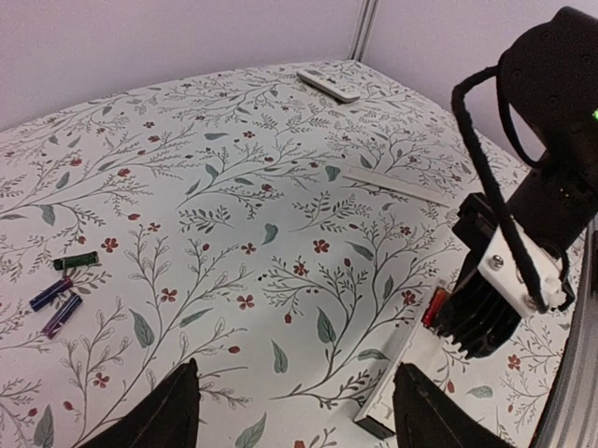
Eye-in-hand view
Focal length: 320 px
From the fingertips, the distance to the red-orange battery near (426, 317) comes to 180 mm.
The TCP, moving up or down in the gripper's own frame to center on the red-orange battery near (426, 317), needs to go 87 mm down.
